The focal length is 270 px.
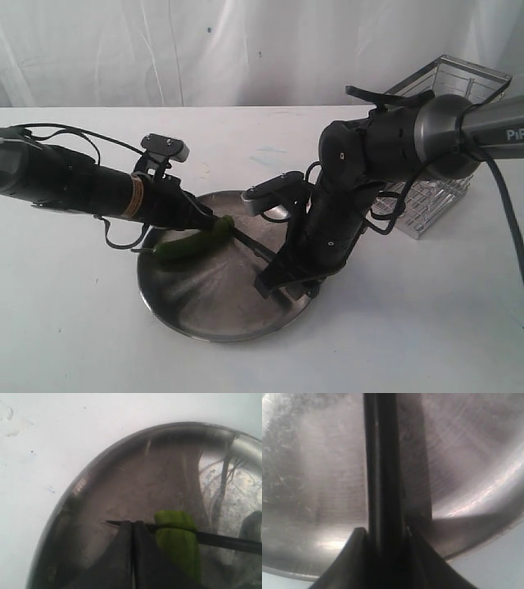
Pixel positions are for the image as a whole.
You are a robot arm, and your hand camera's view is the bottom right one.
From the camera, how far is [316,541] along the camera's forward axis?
137 mm

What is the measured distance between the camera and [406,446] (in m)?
0.130

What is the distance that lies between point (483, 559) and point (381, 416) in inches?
3.91

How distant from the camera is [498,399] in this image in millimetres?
129

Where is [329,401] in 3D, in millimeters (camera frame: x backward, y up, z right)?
(-124, 42, -29)

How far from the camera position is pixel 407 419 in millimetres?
128

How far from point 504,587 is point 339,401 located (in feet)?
0.443

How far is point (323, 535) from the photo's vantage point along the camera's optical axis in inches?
5.39

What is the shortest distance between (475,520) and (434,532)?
2.1 cm

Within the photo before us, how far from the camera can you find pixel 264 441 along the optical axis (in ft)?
0.425

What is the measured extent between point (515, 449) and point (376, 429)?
71 millimetres

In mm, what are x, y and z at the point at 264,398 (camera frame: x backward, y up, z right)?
(-126, 44, -61)

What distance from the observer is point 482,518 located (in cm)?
13.7

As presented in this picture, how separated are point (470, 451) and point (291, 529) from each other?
0.324ft

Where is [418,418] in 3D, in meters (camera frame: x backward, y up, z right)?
(-0.128, 0.034, 0.012)

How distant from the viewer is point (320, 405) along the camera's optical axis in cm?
12.5

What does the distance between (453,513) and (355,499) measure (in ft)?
0.162

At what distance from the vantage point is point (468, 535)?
137mm
